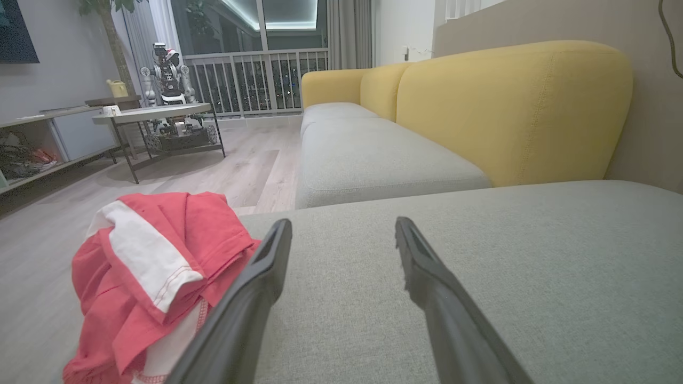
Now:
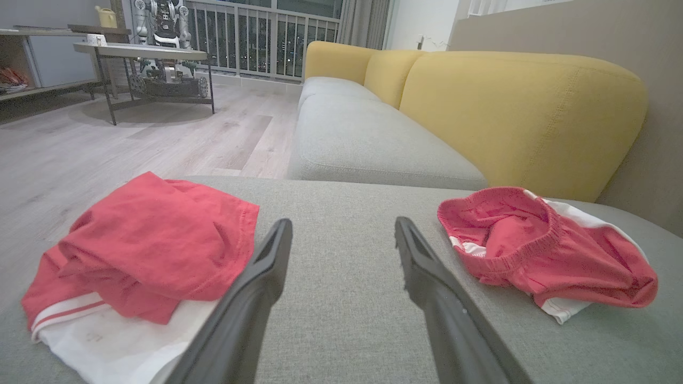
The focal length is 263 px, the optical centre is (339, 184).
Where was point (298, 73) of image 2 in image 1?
[297, 104]
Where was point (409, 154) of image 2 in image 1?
[406, 165]
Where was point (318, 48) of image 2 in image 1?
[311, 78]
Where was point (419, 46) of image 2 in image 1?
[406, 57]
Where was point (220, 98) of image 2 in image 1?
[229, 142]
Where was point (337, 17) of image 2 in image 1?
[325, 45]
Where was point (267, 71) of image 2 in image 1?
[268, 108]
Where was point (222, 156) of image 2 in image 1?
[237, 195]
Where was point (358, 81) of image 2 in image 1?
[354, 101]
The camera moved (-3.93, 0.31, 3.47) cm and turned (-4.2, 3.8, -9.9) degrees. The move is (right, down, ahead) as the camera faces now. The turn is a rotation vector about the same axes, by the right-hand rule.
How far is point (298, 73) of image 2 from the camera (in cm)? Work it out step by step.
Same point in image 1: (297, 104)
Lens distortion: small
Without the rotation = (297, 104) rotated by (4.2, -3.8, 9.9) degrees = (294, 74)
Parallax in x = 294 - 298 = -4 px, too small to triangulate
Depth ≈ 324.4 cm
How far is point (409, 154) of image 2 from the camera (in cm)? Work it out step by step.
Same point in image 1: (406, 165)
Lens distortion: small
Without the rotation = (406, 165) rotated by (4.2, -3.8, 9.9) degrees = (392, 156)
Parallax in x = 392 - 409 = -17 px
Pixels from centre = 392 - 339 = 53 px
Depth = (focal length · move right - pixels from centre · move ahead) / parallax = (263 · (-3.93) - 53 · 3.47) / (-17) = (-1033.59 - 183.91) / (-17) = -1217.5 / (-17) = 71.6 cm
